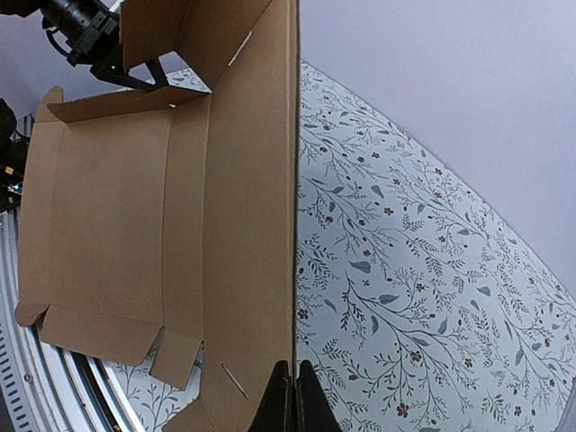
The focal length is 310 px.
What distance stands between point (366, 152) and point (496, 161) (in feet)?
0.888

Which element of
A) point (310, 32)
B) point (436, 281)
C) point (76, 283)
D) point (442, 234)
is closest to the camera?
point (76, 283)

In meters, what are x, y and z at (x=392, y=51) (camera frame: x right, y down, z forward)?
(0.229, -0.360, 0.589)

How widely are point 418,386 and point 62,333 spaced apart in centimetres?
43.3

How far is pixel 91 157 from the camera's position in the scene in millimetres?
303

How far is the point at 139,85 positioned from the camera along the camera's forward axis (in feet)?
0.919

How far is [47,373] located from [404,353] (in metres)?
0.456

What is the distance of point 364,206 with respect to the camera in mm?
500

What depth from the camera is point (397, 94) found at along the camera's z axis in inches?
25.00

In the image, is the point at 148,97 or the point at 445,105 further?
the point at 445,105

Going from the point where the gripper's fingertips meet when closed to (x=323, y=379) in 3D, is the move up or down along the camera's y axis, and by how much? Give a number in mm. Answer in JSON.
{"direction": "down", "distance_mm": 141}

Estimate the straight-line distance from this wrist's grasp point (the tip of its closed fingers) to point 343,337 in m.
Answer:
0.293

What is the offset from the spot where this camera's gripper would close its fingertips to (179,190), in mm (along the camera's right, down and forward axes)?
(-115, -77, 210)

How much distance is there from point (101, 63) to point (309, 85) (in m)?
0.566

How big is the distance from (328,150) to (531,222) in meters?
0.447

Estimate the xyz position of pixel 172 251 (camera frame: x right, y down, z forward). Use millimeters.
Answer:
(-120, 38, 299)

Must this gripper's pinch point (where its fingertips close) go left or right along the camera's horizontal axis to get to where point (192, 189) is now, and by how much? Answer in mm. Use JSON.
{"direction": "left", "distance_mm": 100}

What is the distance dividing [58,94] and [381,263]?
1.626 feet

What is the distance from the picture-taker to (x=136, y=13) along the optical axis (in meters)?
0.171

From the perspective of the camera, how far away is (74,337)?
257 mm

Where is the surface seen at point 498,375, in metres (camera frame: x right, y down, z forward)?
(0.309, 0.239, 0.337)

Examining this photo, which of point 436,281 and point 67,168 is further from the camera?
point 436,281

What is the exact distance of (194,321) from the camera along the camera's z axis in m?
0.288

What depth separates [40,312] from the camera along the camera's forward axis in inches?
10.22

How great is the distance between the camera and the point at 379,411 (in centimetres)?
30.4

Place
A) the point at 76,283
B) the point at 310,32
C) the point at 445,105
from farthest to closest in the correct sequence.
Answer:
the point at 310,32
the point at 445,105
the point at 76,283

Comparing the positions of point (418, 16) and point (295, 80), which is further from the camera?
point (418, 16)
